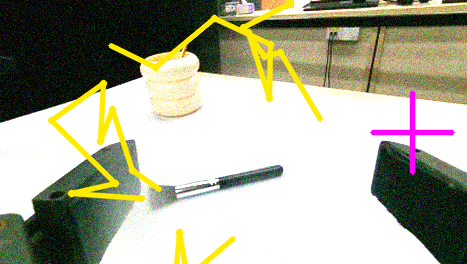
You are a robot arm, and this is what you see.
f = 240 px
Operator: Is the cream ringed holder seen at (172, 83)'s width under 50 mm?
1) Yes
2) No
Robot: 2
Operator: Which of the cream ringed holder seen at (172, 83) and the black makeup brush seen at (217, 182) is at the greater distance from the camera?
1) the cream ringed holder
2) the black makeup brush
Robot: 1
